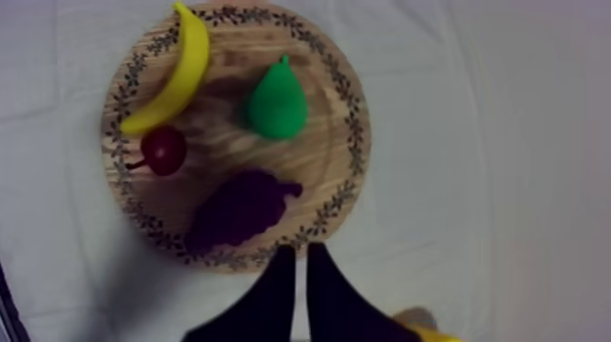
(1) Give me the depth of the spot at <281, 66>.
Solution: 14.8 inches
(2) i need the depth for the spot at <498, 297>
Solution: 22.3 inches
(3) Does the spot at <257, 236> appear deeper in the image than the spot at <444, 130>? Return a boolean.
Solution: False
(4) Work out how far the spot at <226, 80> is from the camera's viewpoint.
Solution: 15.3 inches
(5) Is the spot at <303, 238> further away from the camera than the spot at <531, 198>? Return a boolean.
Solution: False
